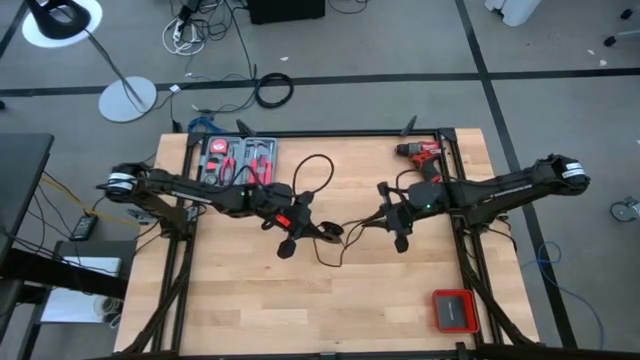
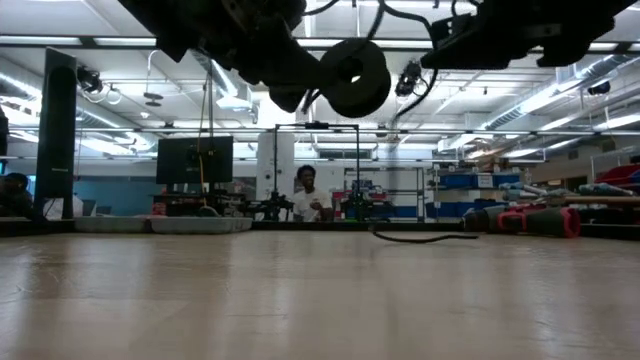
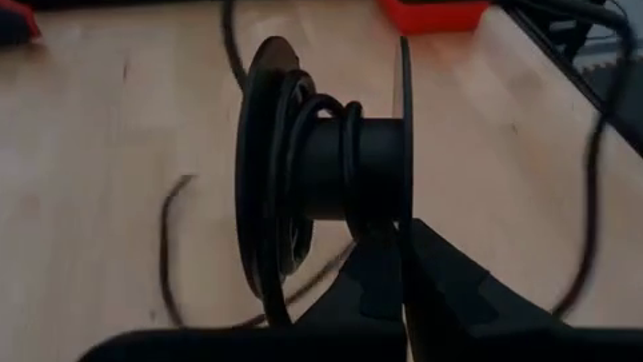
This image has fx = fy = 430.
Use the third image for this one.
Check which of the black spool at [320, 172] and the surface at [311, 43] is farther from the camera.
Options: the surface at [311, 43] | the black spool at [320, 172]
the surface at [311, 43]
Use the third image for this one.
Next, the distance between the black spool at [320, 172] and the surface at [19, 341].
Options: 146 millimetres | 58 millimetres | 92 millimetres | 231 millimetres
231 millimetres
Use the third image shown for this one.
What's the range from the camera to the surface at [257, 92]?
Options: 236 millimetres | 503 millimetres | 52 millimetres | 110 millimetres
110 millimetres
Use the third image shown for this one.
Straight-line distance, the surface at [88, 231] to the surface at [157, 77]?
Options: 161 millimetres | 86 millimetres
161 millimetres
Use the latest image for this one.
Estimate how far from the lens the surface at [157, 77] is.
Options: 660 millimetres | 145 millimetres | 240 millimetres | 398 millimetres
398 millimetres
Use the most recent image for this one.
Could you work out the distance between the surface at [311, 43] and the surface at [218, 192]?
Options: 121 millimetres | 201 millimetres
201 millimetres
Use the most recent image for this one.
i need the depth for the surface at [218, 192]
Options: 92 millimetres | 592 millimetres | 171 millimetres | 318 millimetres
318 millimetres
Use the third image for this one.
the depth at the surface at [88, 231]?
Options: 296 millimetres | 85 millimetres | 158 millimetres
296 millimetres
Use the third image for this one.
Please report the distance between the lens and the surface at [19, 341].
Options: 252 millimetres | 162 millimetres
252 millimetres
